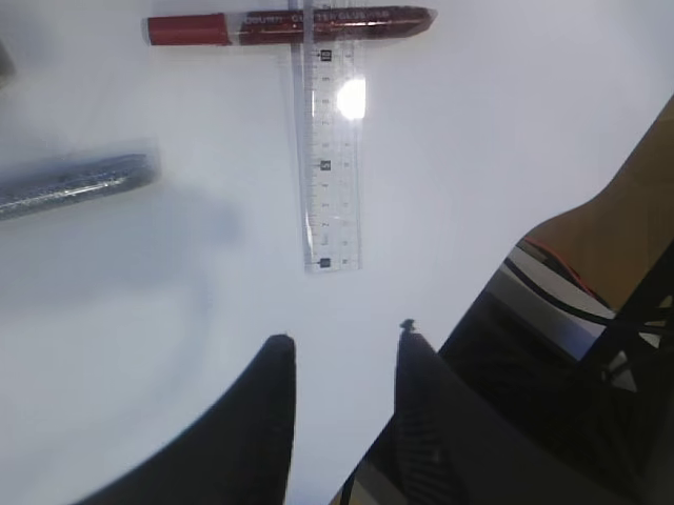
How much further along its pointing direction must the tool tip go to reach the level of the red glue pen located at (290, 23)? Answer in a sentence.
Looking down the gripper's axis, the fingertips are behind the red glue pen located at (290, 23) by 14.6 centimeters.
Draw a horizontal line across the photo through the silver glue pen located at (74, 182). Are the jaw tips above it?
No.
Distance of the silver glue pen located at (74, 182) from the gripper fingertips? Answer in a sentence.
The gap from the gripper tips to the silver glue pen located at (74, 182) is around 16.2 centimeters.
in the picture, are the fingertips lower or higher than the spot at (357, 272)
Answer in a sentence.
The fingertips are lower in the picture.
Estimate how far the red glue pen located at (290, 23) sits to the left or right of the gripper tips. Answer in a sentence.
The arm's lateral step to align the jaws with the red glue pen located at (290, 23) is 2.4 centimeters to the left.
